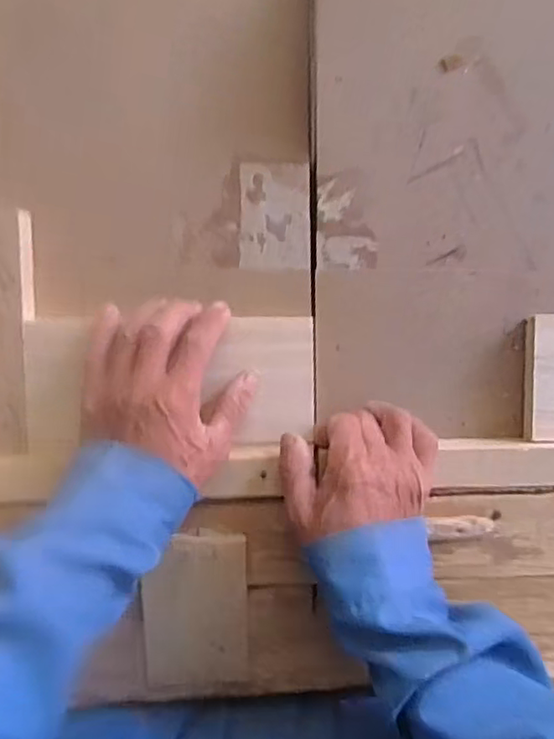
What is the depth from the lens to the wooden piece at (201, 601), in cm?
48.2
